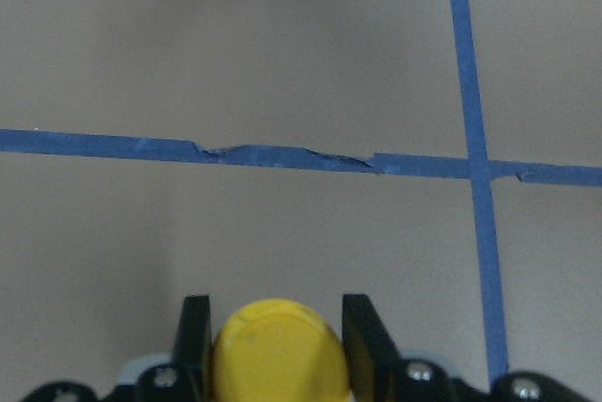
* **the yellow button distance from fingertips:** 0.6 inches
